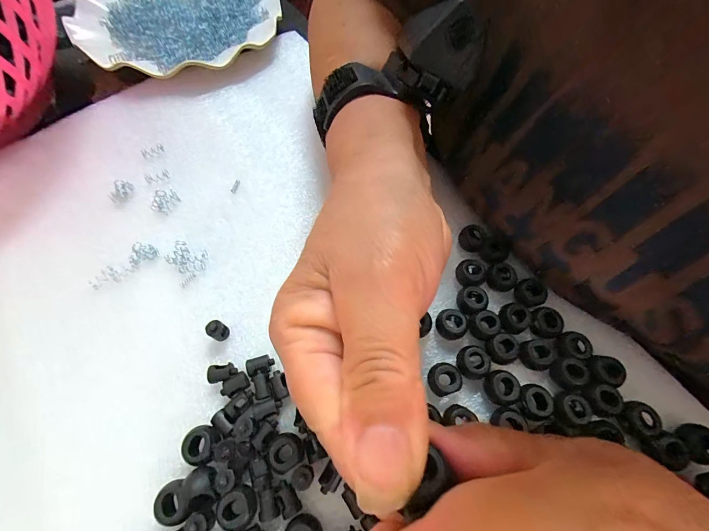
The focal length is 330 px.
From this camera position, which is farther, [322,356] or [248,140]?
[248,140]

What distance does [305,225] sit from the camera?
0.756 feet

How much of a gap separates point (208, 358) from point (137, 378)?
0.138 ft

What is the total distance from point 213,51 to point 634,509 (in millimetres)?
396

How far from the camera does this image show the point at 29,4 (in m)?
0.23

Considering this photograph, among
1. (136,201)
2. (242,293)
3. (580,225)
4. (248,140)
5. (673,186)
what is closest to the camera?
(673,186)

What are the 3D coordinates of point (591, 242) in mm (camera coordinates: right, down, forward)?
(127, -12, 176)

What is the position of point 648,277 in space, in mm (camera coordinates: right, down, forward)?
(143, 6, 161)

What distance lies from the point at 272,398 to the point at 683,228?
0.21m

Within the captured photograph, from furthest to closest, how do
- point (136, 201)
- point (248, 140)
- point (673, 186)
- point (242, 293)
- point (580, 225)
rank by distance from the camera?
1. point (248, 140)
2. point (136, 201)
3. point (242, 293)
4. point (580, 225)
5. point (673, 186)

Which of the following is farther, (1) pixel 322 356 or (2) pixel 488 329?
(2) pixel 488 329

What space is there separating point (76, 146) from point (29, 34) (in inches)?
2.96

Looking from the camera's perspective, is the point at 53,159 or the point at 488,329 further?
the point at 53,159

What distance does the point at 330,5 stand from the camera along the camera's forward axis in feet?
0.69

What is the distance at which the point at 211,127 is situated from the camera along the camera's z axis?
270 mm

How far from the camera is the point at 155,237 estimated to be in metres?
0.22

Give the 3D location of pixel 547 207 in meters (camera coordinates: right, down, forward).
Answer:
(0.110, -0.033, 0.187)

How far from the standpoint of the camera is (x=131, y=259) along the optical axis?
213 mm

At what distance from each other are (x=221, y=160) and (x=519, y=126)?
207 millimetres

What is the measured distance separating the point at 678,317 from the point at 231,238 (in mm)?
249

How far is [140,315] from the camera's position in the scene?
0.662ft

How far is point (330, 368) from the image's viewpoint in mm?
103

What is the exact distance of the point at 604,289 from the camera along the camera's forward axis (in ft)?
0.56
